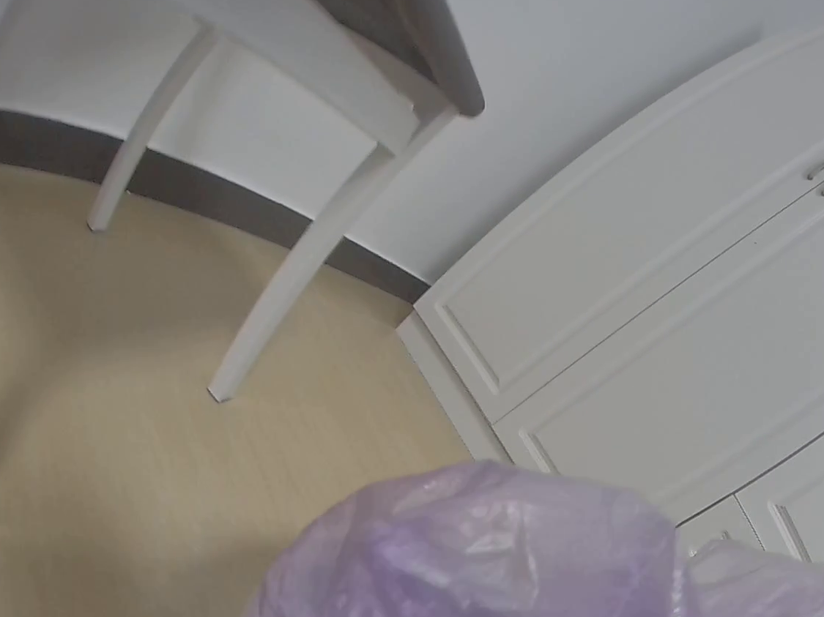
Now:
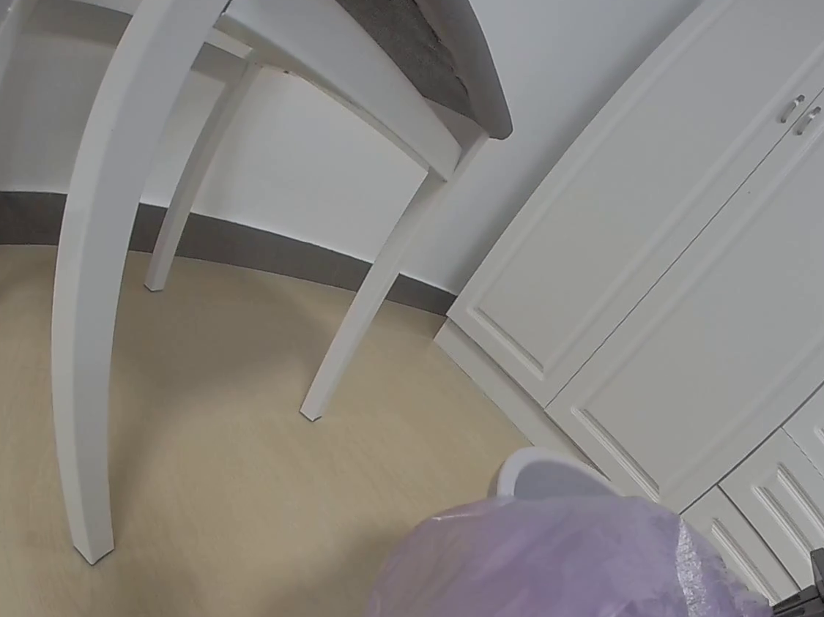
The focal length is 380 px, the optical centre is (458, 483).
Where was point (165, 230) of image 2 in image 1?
[117, 163]
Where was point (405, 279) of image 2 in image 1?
[377, 259]
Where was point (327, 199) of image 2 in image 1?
[308, 161]
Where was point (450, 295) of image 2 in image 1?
[423, 284]
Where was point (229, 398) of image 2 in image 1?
[133, 363]
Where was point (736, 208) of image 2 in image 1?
[737, 256]
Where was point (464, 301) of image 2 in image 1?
[434, 296]
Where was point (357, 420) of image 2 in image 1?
[272, 407]
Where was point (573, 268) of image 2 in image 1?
[551, 284]
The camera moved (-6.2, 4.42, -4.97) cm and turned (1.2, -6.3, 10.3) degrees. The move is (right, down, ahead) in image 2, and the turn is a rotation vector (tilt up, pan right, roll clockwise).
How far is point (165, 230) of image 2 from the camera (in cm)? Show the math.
Same point in image 1: (117, 163)
Lens distortion: too large to triangulate
Depth ~ 42.1 cm
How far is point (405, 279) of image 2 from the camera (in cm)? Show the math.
Same point in image 1: (377, 259)
Lens distortion: too large to triangulate
Depth ~ 107.8 cm
